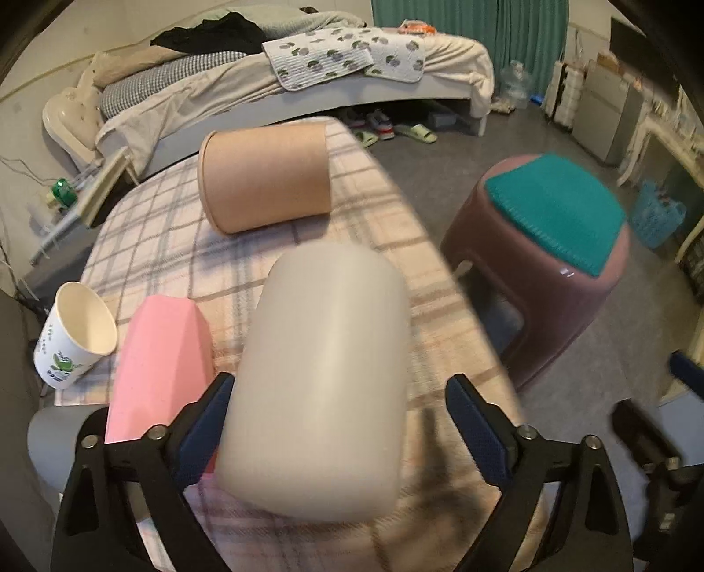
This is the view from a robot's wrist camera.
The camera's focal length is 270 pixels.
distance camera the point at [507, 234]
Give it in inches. 10.3 in
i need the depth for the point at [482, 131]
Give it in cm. 120.2 cm
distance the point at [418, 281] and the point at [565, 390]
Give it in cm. 74.6 cm
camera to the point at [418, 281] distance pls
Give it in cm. 16.9 cm
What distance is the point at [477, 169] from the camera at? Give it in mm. 1047 mm
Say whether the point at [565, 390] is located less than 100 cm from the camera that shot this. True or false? true
